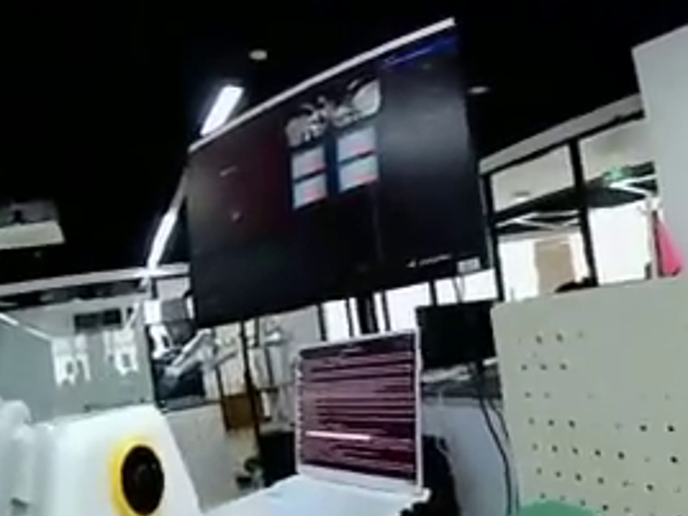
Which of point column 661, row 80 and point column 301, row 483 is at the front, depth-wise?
point column 301, row 483
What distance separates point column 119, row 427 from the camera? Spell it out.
sixteen centimetres
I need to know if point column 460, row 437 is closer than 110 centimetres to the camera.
nope
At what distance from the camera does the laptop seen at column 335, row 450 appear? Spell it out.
eighty-nine centimetres
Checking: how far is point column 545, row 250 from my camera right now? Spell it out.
four hundred twenty-three centimetres
